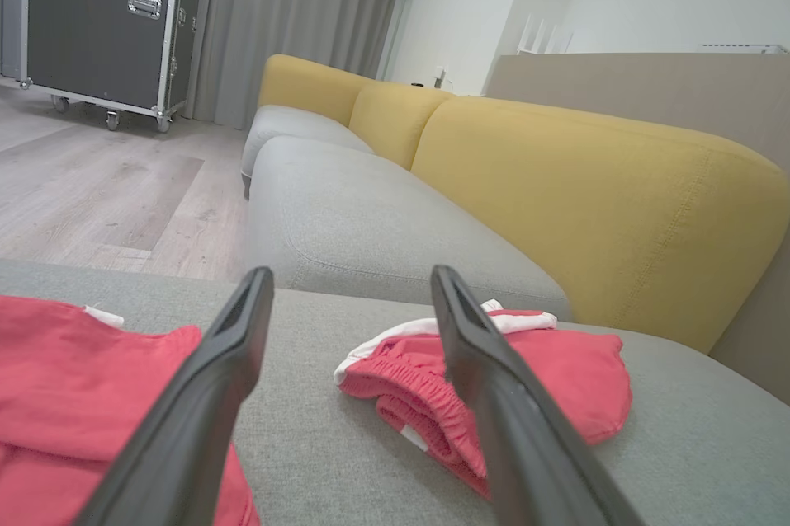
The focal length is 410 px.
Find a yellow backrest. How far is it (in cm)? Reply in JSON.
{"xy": [640, 205], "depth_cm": 69.8}
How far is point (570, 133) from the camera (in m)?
0.90
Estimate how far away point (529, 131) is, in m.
1.03
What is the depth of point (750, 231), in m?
0.67
